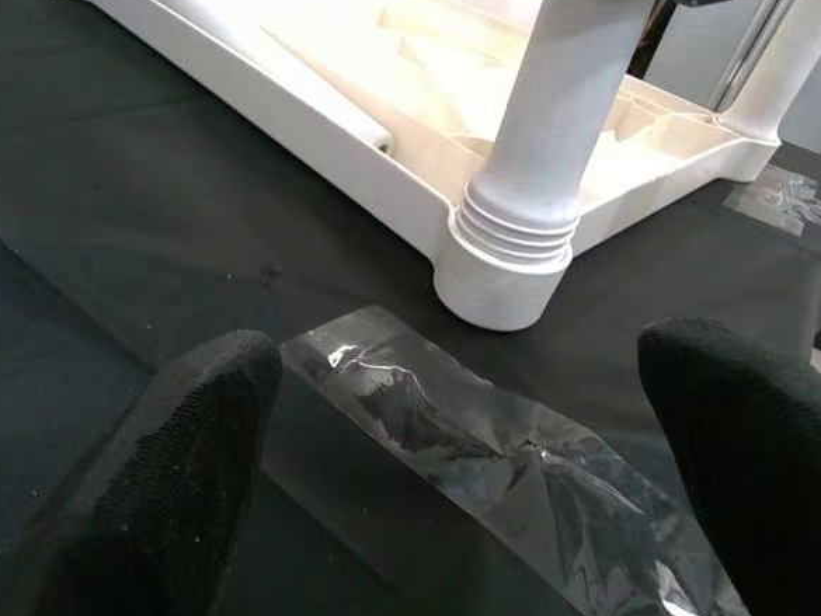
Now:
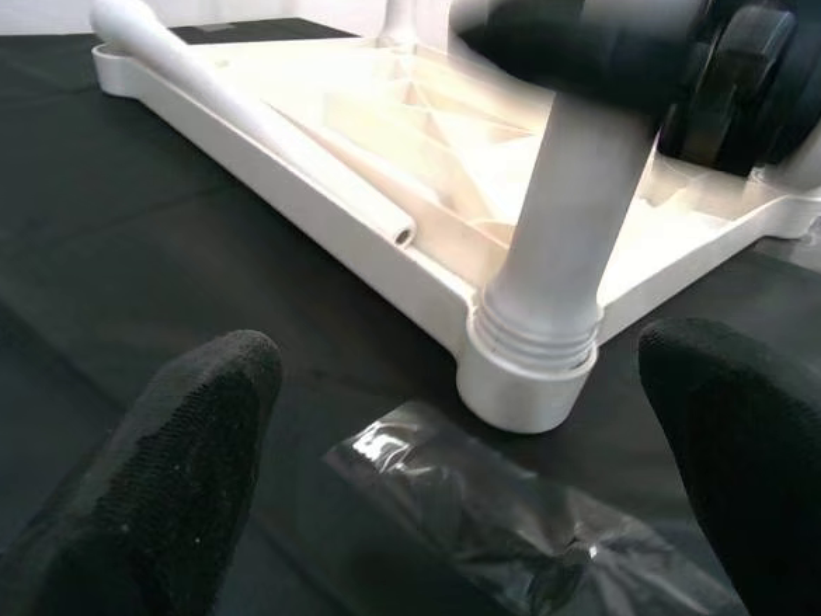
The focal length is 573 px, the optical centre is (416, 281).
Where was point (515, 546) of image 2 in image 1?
[467, 445]
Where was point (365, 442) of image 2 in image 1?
[319, 340]
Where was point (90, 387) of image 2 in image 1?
[29, 268]
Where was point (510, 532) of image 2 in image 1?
[462, 432]
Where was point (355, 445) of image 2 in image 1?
[308, 341]
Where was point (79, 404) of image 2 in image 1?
[15, 283]
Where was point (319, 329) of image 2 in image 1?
[279, 233]
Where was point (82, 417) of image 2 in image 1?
[18, 295]
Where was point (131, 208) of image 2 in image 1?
[85, 104]
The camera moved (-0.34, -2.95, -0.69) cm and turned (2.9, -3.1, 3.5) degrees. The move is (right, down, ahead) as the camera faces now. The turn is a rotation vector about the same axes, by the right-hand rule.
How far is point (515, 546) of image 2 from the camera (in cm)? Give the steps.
In image 1: (467, 445)
Lens distortion: small
With the camera's turn undone = (467, 445) rotated by (-2.9, 3.1, -3.5) degrees = (511, 474)
Disparity in y = 474 − 546 = -72 px
Pixels from centre = 474 − 281 = 193 px
Depth = (focal length × move down − pixels from centre × move ahead) ÷ disparity = (573 × (-2.95) − 193 × (-0.69)) ÷ (-72) = (-1690.35 − (-133.17)) ÷ (-72) = -1557.18 ÷ (-72) = 21.6 cm
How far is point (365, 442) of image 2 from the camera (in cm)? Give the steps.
In image 1: (319, 340)
Lens distortion: small
With the camera's turn undone = (319, 340) rotated by (-2.9, 3.1, -3.5) degrees = (355, 374)
Disparity in y = 374 − 442 = -68 px
Pixels from centre = 374 − 281 = 93 px
Depth = (focal length × move down − pixels from centre × move ahead) ÷ disparity = (573 × (-2.95) − 93 × (-0.69)) ÷ (-68) = (-1690.35 − (-64.17)) ÷ (-68) = -1626.18 ÷ (-68) = 23.9 cm
